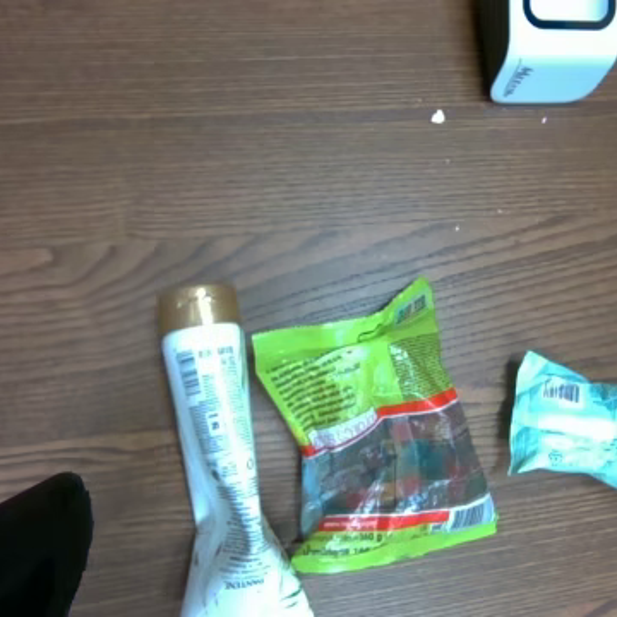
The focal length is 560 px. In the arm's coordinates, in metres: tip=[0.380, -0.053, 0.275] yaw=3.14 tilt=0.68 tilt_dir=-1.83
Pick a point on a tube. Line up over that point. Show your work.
Tube: at (242, 580)
Where the gripper would land: (286, 441)
Gap right in the picture ≈ -0.024 m
Gap up in the picture ≈ -0.072 m
Picture right, in the arm's axes = (cos(yaw), sin(yaw)) = (cos(3.14), sin(3.14)) = (-1.000, 0.002)
Picture up, in the arm's axes = (-sin(yaw), cos(yaw)) = (-0.002, -1.000)
Move = gap right × picture right + gap up × picture up = -0.024 × (-1.000, 0.002) + (-0.072) × (-0.002, -1.000) = (0.024, 0.072) m
Target = tip + move = (0.380, -0.053) + (0.024, 0.072) = (0.404, 0.019) m
Distance to move = √(0.024² + 0.072²) = 0.076 m
Lined up before moving (within 0.02 m)? 0.076 ≥ 0.02, so no
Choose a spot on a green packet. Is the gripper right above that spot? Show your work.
Green packet: at (398, 503)
Where the gripper would land: (286, 441)
Gap right in the picture ≈ 0.068 m
Gap up in the picture ≈ -0.036 m
Picture right, in the arm's axes = (cos(yaw), sin(yaw)) = (cos(3.14), sin(3.14)) = (-1.000, 0.002)
Picture up, in the arm's axes = (-sin(yaw), cos(yaw)) = (-0.002, -1.000)
Move = gap right × picture right + gap up × picture up = 0.068 × (-1.000, 0.002) + (-0.036) × (-0.002, -1.000) = (-0.068, 0.036) m
Target = tip + move = (0.380, -0.053) + (-0.068, 0.036) = (0.312, -0.017) m
Distance to move = √((-0.068)² + 0.036²) = 0.077 m
Lined up (within 0.02 m)? 0.077 ≥ 0.02, so no
